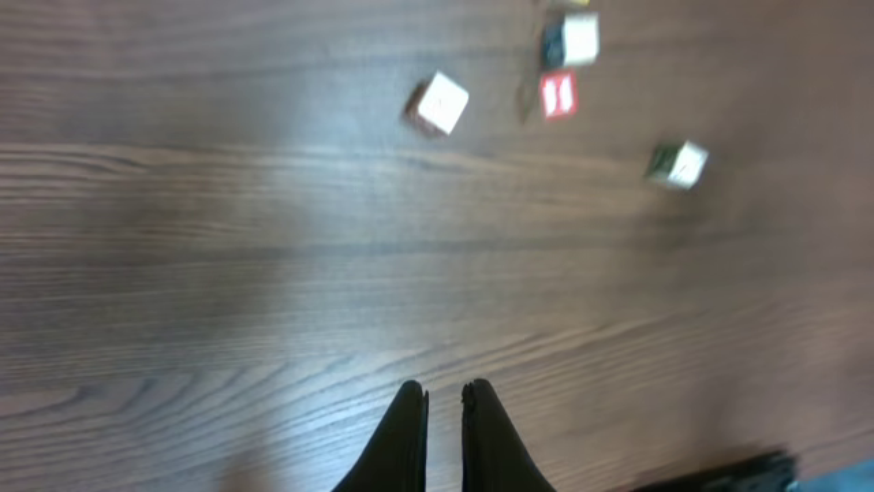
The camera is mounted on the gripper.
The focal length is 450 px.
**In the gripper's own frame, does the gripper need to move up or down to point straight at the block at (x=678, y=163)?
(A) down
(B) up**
(A)

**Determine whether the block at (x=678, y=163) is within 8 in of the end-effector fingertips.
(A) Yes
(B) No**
(B)

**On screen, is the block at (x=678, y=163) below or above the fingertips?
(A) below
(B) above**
(B)

